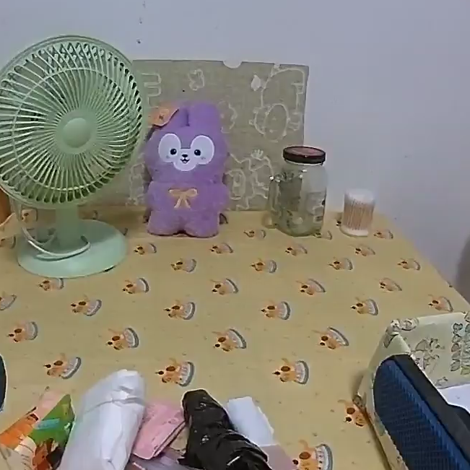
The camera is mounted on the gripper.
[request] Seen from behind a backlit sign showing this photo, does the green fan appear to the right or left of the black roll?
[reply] right
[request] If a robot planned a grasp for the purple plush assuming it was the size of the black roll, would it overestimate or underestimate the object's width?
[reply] underestimate
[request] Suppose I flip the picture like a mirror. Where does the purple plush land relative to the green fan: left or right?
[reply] left
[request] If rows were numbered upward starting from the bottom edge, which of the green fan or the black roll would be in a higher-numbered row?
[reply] the green fan
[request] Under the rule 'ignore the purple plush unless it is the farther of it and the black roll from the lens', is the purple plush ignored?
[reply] no
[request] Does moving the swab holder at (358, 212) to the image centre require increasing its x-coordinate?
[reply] no
